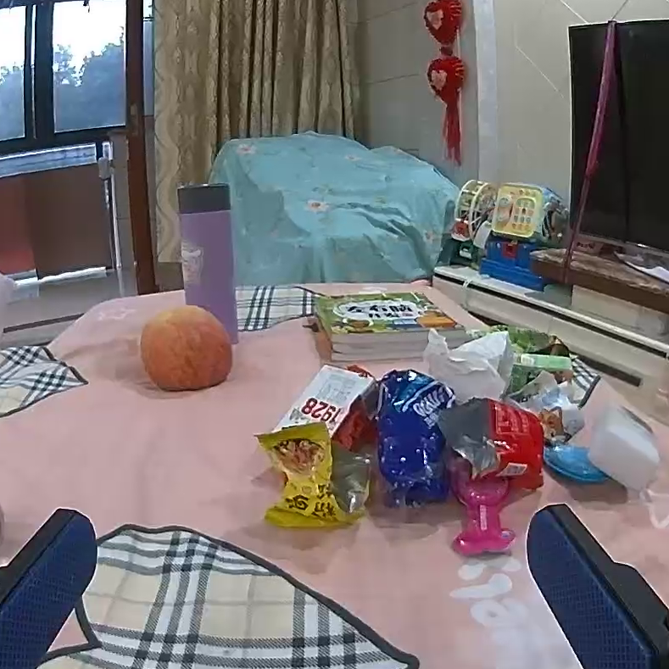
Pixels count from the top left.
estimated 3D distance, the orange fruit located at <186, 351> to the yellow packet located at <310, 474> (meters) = 0.238
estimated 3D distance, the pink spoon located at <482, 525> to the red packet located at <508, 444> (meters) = 0.052
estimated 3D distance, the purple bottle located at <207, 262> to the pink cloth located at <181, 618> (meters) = 0.428
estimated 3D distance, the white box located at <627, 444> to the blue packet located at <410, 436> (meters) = 0.152
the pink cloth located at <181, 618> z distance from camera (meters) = 0.242
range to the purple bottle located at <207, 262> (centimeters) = 58.8
